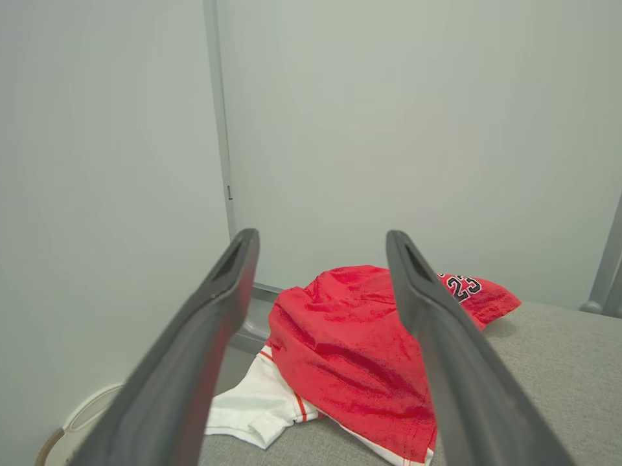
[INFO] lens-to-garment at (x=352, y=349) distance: 29 cm
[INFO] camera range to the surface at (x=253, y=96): 84 cm
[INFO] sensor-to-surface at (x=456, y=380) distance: 6 cm
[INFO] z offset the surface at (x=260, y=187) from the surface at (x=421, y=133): 23 cm
